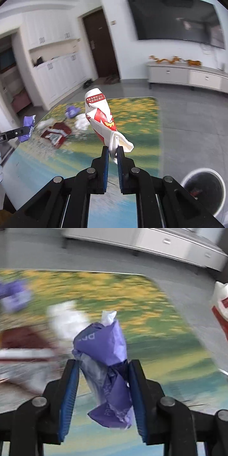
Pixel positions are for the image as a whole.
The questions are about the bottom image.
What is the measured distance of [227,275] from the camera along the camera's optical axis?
1.94 m

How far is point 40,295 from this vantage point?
0.35 metres

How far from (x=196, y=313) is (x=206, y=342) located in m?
0.30

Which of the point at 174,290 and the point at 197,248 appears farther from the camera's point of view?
the point at 197,248

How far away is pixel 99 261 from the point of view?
154.5 cm

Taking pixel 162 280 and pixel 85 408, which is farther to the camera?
pixel 162 280

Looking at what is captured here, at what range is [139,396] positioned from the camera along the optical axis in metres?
0.09

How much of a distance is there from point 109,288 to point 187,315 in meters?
1.08

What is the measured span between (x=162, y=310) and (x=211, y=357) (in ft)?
0.50

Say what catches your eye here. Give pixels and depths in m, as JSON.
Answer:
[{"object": "crumpled purple wrapper", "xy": [107, 370], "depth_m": 0.107}]

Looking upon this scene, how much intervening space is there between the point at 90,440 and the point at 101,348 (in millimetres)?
153

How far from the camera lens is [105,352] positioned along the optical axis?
4.29 inches

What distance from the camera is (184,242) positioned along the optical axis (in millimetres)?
1682

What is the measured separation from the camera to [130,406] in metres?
0.10

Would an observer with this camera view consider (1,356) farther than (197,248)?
No

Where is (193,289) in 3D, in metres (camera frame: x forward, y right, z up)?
(1.728, 0.777, 0.489)

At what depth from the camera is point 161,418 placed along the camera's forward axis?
0.07 m

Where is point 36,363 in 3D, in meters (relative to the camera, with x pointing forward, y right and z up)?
(0.229, -0.095, -0.028)
